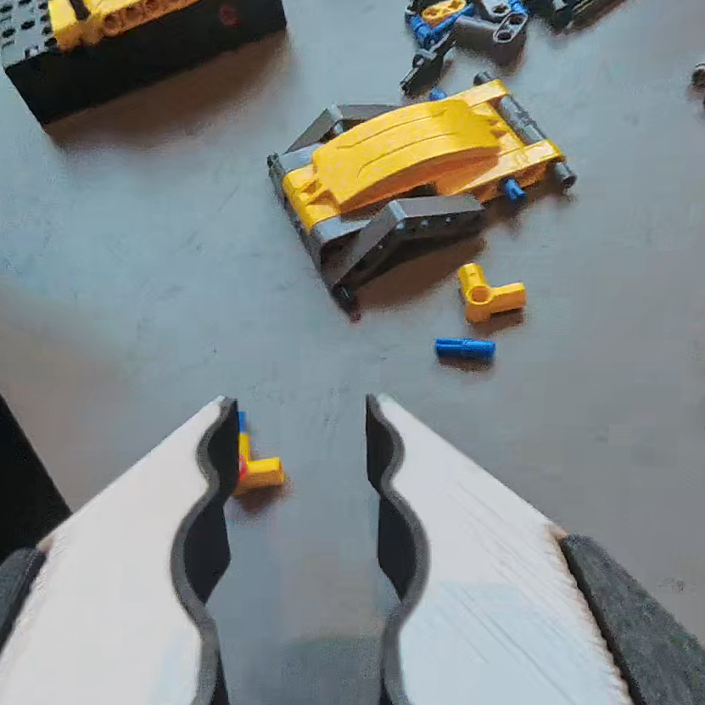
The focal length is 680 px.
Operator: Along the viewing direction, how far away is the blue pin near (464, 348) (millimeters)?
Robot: 190 millimeters
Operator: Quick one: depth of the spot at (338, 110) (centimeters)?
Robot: 23.2 centimeters
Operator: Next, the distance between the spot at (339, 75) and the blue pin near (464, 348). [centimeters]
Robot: 13.0 centimeters
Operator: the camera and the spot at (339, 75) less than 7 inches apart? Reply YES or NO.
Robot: NO
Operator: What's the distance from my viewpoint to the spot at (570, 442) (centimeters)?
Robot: 17.5 centimeters
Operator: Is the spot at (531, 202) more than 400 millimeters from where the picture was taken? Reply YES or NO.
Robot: NO
